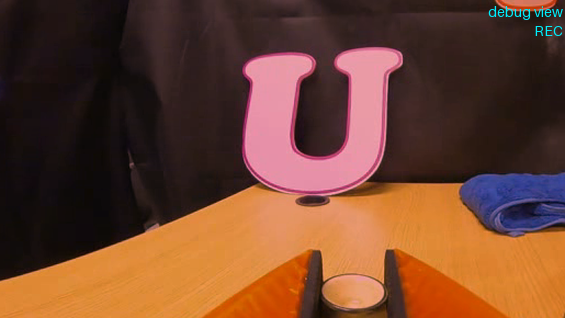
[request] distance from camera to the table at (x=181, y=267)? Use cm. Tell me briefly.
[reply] Depth: 32.8 centimetres.
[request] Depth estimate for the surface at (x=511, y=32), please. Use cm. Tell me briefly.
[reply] About 46.6 centimetres from the camera.
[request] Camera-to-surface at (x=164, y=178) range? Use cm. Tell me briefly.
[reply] Around 72.6 centimetres.
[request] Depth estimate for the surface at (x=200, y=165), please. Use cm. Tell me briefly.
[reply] Maybe 70.7 centimetres.
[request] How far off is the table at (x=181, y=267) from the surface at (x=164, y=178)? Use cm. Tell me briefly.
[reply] Looks like 43.1 centimetres.
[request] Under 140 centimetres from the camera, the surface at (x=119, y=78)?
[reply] yes
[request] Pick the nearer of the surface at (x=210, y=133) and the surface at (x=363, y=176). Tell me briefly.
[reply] Looks like the surface at (x=363, y=176).
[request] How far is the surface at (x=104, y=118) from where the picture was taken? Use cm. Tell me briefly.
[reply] Approximately 65.4 centimetres.
